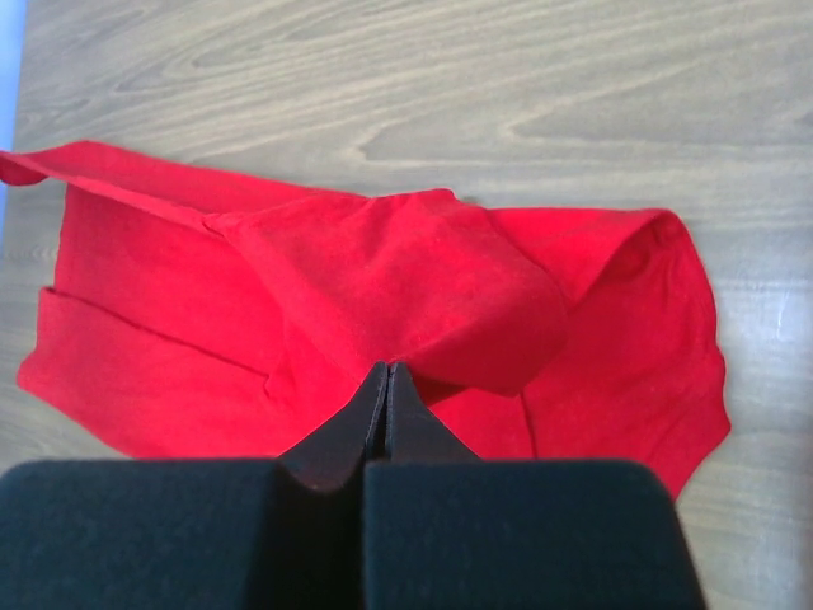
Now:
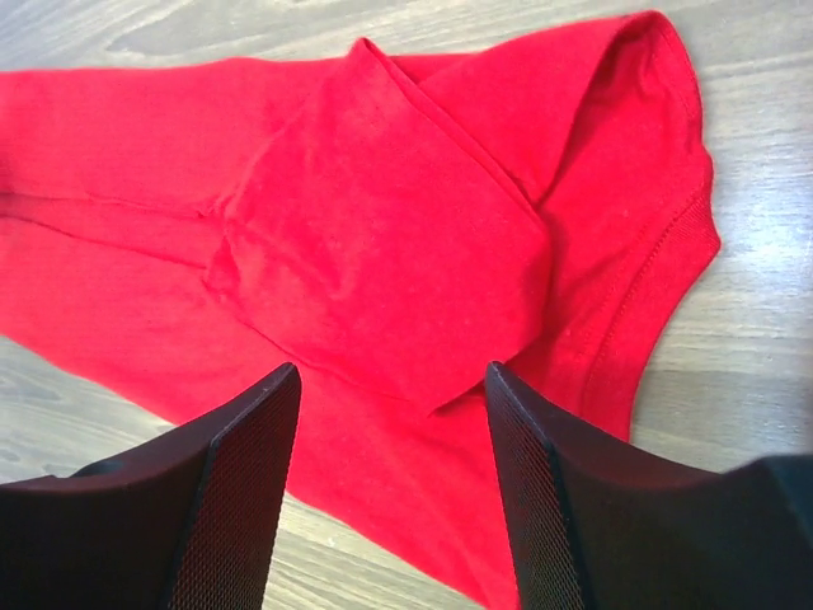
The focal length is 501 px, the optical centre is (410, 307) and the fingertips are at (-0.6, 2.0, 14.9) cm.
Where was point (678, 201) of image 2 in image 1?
[697, 389]
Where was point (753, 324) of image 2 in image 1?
[756, 495]
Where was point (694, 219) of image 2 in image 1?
[710, 406]
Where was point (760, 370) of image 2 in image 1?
[762, 536]
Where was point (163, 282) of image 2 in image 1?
[222, 381]
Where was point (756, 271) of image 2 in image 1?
[760, 450]
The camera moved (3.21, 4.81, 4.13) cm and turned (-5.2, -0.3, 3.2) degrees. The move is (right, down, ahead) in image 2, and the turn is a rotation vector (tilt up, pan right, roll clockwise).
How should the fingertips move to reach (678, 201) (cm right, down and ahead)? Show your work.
Match in image 1: (697, 389)
Lens distortion: small
Corrected for the turn = (697, 389) rotated by (5.2, 0.3, -3.2) degrees = (701, 327)
Disparity in y = 327 − 201 = 126 px
Pixels from centre = 327 − 307 = 20 px
Depth = (focal length × move down − pixels from centre × move ahead) ÷ disparity = (501 × 4.81 − 20 × 4.13) ÷ 126 = (2409.81 − 82.6) ÷ 126 = 2327.21 ÷ 126 = 18.5 cm
Right of the camera ≈ 10.1 cm
Down from the camera ≈ -4.0 cm
From the fingertips = (right, down, depth) − fingertips = (10.1, -4.0, 18.5) − (-0.6, 2.0, 14.9) = (10.7, -6.0, 3.6) cm
Between the fingers? no
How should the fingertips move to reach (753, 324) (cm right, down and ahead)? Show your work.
Match in image 1: (756, 495)
Lens distortion: small
Corrected for the turn = (756, 495) rotated by (5.2, 0.3, -3.2) degrees = (759, 426)
Disparity in y = 426 − 324 = 102 px
Pixels from centre = 426 − 307 = 119 px
Depth = (focal length × move down − pixels from centre × move ahead) ÷ disparity = (501 × 4.81 − 119 × 4.13) ÷ 102 = (2409.81 − 491.47) ÷ 102 = 1918.34 ÷ 102 = 18.8 cm
Right of the camera ≈ 13.1 cm
Down from the camera ≈ 0.6 cm
From the fingertips = (right, down, depth) − fingertips = (13.1, 0.6, 18.8) − (-0.6, 2.0, 14.9) = (13.7, -1.4, 3.9) cm
Between the fingers? no
